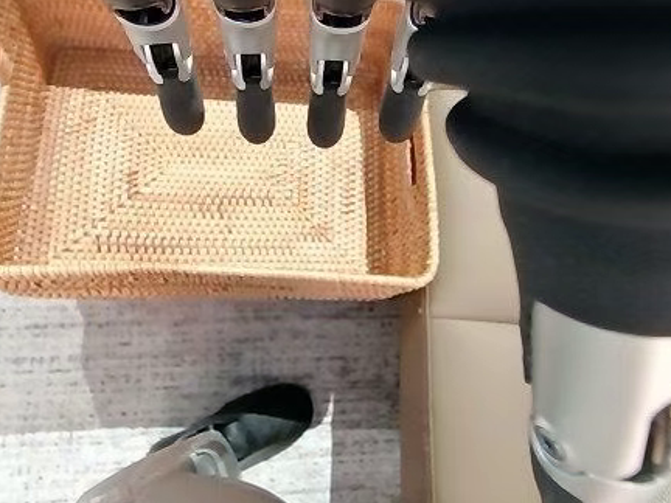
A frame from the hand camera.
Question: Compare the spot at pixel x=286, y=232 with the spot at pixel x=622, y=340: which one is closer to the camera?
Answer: The spot at pixel x=622, y=340.

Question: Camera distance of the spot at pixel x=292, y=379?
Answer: 58 cm.

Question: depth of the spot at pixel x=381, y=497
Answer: 57 cm.

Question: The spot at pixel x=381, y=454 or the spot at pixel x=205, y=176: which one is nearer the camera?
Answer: The spot at pixel x=205, y=176.

